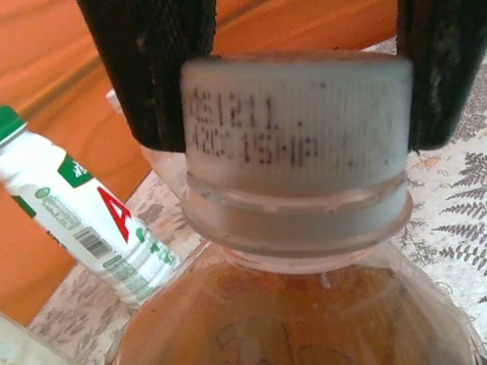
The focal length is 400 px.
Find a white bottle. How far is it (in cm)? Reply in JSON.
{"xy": [48, 184], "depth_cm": 30.1}
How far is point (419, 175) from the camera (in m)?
0.321
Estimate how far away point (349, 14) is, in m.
0.608
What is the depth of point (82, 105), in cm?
64.8
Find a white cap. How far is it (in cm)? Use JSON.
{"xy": [296, 135], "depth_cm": 4.8}
